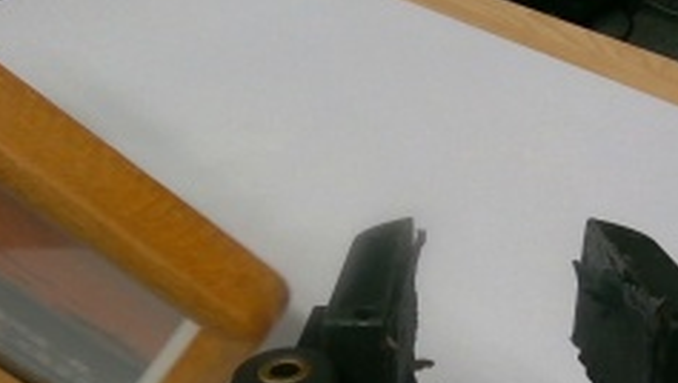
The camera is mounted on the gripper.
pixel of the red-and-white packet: No red-and-white packet visible
point (559,255) camera range (inches): 11
white sheet position in the image: (547,135)
